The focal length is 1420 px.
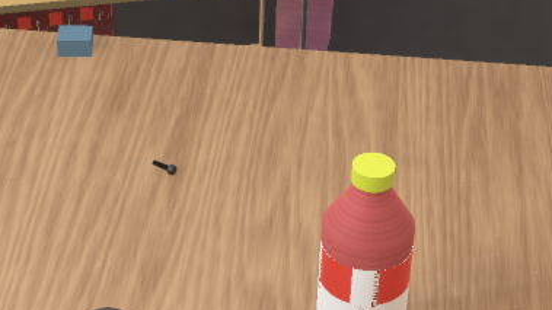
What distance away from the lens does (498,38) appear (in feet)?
9.243

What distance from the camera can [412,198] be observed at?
4.101 feet

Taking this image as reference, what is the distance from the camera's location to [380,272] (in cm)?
101.4

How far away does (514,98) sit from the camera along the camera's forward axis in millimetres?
1385

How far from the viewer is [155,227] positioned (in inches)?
47.51
